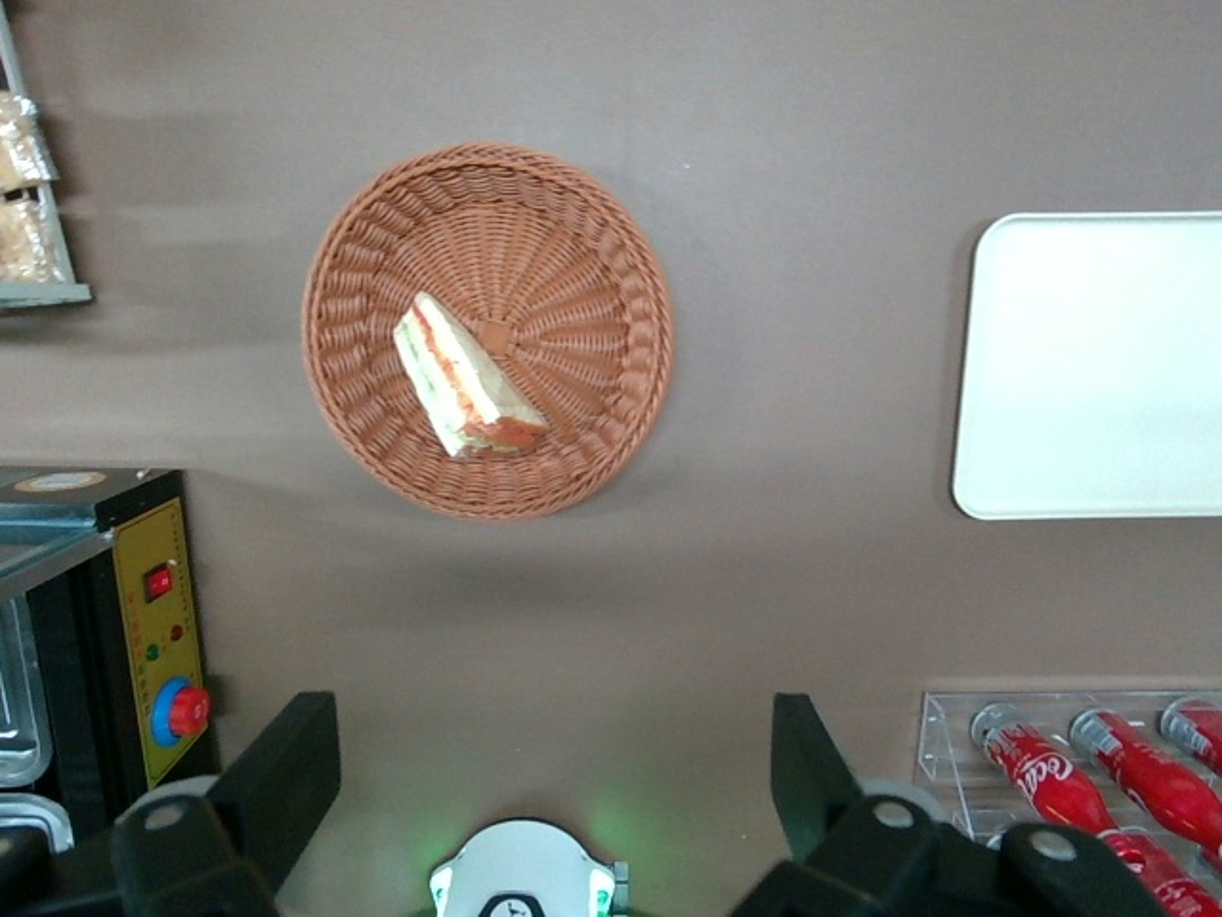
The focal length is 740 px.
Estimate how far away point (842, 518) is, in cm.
67.9
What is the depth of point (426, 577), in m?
0.69
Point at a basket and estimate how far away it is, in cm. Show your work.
Location: (594, 251)
Opposite edges: (487, 144), (487, 518)
Apparent size = 518 − 144 = 374 px
Physical size ≈ 29.2 cm
Distance = focal length × physical size / apparent size = 740 × 29.2 / 374 = 57.8 cm
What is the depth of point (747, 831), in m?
0.76
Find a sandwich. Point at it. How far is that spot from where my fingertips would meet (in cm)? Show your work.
Where the fingertips would meet: pixel (561, 705), depth ≈ 16.3 cm
Sandwich: pixel (463, 379), depth ≈ 55.5 cm
Forward = object depth − fingertip depth = 55.5 − 16.3 = 39.2 cm
Right of the fingertips ≈ -10.3 cm
Down from the fingertips ≈ -11.9 cm
Straight-line distance = √(forward² + right² + down²) = √(39.2² + (-10.3)² + (-11.9)²) = 42.2 cm
